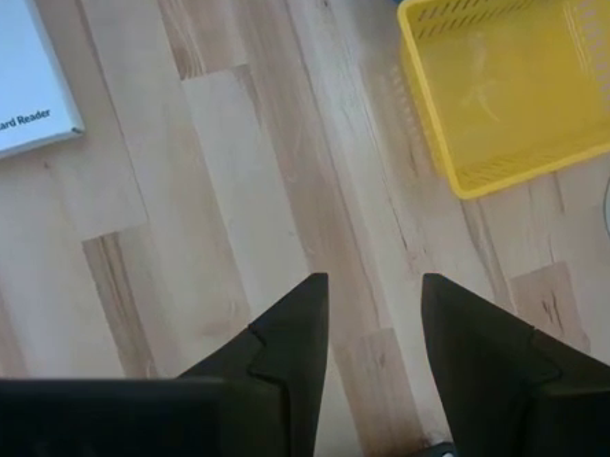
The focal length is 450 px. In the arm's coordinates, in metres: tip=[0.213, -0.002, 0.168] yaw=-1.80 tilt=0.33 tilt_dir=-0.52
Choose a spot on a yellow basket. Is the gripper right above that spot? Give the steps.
Yellow basket: pixel (537, 74)
Going straight down, the gripper lands at: (322, 230)
Gap right in the image ~ 0.150 m
Gap up in the image ~ 0.108 m
Image right, in the arm's axes = (cos(yaw), sin(yaw)) = (cos(-1.80), sin(-1.80)) = (-0.227, -0.974)
Image up, in the arm's axes = (-sin(yaw), cos(yaw)) = (0.974, -0.227)
Move = gap right * image right + gap up * image up = 0.150 * (-0.227, -0.974) + 0.108 * (0.974, -0.227) = (0.071, -0.171) m
New position = tip + move = (0.213, -0.002) + (0.071, -0.171) = (0.284, -0.173) m
Length of the move = sqrt(0.071**2 + (-0.171)**2) = 0.185 m
Lined up (within 0.02 m)? 0.185 >= 0.02, so no
